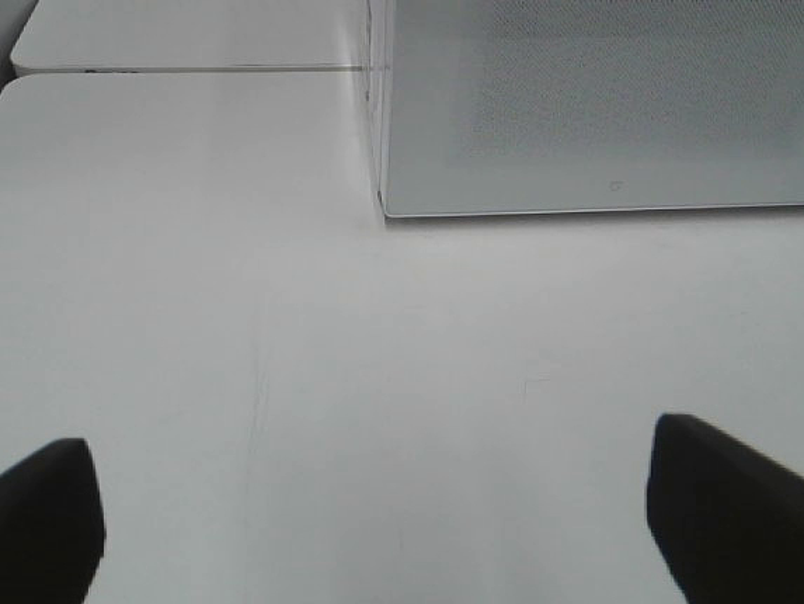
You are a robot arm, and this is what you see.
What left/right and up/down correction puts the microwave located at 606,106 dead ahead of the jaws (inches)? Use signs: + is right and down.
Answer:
[6.4, -1.2]
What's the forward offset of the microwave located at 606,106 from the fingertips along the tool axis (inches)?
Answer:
15.5
